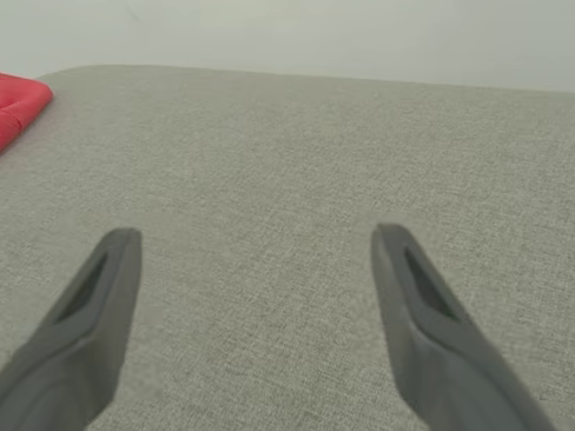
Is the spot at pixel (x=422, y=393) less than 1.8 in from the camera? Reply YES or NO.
NO
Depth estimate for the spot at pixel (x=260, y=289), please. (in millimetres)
245
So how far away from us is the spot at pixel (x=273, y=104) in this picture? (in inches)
16.6
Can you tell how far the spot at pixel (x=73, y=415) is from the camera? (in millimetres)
78
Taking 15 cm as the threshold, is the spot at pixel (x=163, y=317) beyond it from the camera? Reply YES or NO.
YES
